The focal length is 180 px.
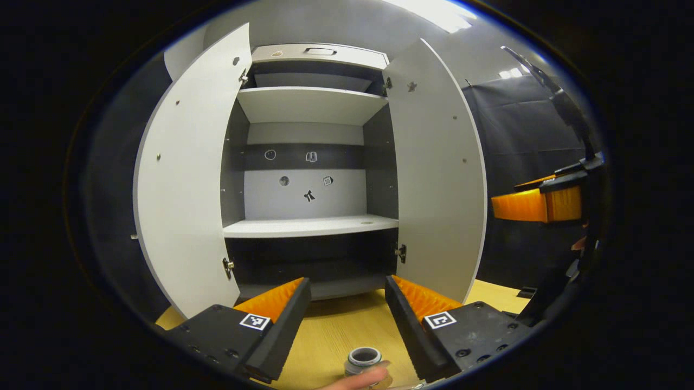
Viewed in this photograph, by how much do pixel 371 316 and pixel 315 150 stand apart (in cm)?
74.2

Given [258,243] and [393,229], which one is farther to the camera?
[258,243]

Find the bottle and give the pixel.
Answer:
(364, 362)

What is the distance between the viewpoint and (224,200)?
408 millimetres

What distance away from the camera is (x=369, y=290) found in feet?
1.475

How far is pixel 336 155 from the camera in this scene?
2.335ft

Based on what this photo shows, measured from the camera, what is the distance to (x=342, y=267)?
60.0cm

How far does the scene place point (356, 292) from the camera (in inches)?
17.30

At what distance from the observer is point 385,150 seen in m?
0.560

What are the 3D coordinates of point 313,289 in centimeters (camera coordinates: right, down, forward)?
(-9.5, 30.6, 43.7)

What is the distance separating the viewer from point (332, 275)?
527mm

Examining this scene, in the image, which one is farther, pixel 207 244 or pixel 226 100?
pixel 226 100

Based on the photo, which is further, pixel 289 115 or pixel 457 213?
pixel 289 115

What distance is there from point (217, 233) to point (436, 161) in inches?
20.37

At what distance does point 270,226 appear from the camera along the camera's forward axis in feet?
1.541

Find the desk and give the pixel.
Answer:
[336, 330]

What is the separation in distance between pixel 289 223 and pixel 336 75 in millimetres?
653

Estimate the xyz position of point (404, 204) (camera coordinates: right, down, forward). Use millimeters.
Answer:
(158, 21, 451)

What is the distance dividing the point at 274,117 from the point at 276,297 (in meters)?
0.705
